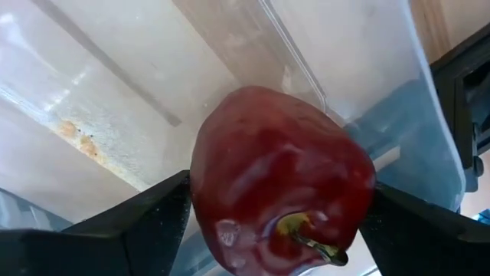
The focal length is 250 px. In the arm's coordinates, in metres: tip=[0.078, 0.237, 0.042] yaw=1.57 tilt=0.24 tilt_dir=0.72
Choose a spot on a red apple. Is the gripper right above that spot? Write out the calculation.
Red apple: at (279, 180)
Going straight down, the gripper lands at: (272, 182)
Gap right in the picture ≈ -0.005 m (as if seen from straight overhead; perspective puts the point's pixel right of the landing spot)
Gap up in the picture ≈ 0.024 m
Picture right, in the arm's axes = (cos(yaw), sin(yaw)) = (cos(1.57), sin(1.57)) = (0.001, 1.000)
Picture up, in the arm's axes = (-sin(yaw), cos(yaw)) = (-1.000, 0.001)
Move = gap right * picture right + gap up * picture up = -0.005 * (0.001, 1.000) + 0.024 * (-1.000, 0.001) = (-0.024, -0.005) m
Goal = tip + move = (0.078, 0.237) + (-0.024, -0.005) = (0.054, 0.232) m
Length of the move = sqrt((-0.024)^2 + (-0.005)^2) = 0.025 m
Lined up (within 0.02 m)? 0.025 >= 0.02, so no
